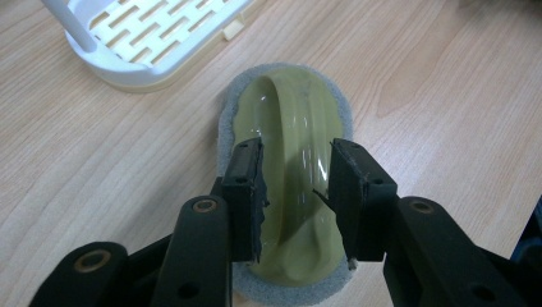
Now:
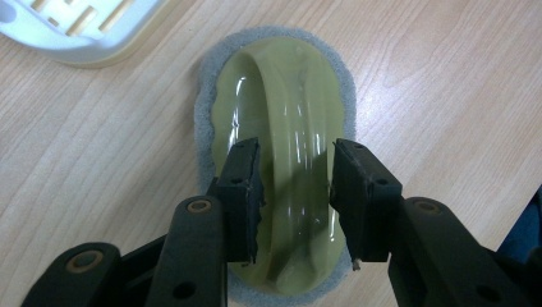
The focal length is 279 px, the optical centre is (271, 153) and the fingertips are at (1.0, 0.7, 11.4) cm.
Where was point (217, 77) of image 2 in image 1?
[239, 97]
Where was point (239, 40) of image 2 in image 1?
[258, 71]
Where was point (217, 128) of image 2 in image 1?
[237, 136]
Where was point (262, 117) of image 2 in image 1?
[275, 130]
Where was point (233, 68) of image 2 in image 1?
[252, 89]
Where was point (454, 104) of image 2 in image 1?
[440, 132]
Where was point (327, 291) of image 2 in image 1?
[333, 292]
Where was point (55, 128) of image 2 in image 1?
[102, 137]
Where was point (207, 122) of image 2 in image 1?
[229, 131]
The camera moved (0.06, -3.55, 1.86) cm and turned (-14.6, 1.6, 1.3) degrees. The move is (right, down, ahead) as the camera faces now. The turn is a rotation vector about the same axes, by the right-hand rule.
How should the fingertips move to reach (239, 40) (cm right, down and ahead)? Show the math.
Match in image 1: (258, 71)
Lens distortion: small
With the camera's turn undone = (258, 71) rotated by (14.6, -1.6, -1.3) degrees = (245, -14)
Parallax in y = -14 − 40 = -54 px
Pixels from centre = -14 − 153 = -167 px
Depth = (focal length × move down − pixels from centre × move ahead) / parallax = (279 × (-3.55) − (-167) × 1.86) / (-54) = (-990.45 − (-310.62)) / (-54) = -679.83 / (-54) = 12.6 cm
Right of the camera = (x − centre x) × depth / focal length = (239 − 271) × 12.6 / 279 = -1.4 cm
Down from the camera = (y − centre y) × depth / focal length = (40 − 153) × 12.6 / 279 = -5.1 cm
Offset = (right, down, depth) − fingertips = (-1.4, -5.1, 12.6) − (1.0, 0.7, 11.4) = (-2.4, -5.8, 1.2) cm
If I closed now, would that point be between the fingertips? no
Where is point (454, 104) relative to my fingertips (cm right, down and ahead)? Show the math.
Match in image 1: (440, 132)
Lens distortion: small
With the camera's turn undone = (440, 132) rotated by (14.6, -1.6, -1.3) degrees = (437, 54)
Parallax in y = 54 − 104 = -50 px
Pixels from centre = 54 − 153 = -99 px
Depth = (focal length × move down − pixels from centre × move ahead) / parallax = (279 × (-3.55) − (-99) × 1.86) / (-50) = (-990.45 − (-184.14)) / (-50) = -806.31 / (-50) = 16.1 cm
Right of the camera ≈ 10.7 cm
Down from the camera ≈ -2.9 cm
Offset = (right, down, depth) − fingertips = (10.7, -2.9, 16.1) − (1.0, 0.7, 11.4) = (9.7, -3.6, 4.7) cm
If I closed now, would that point be between the fingertips? no
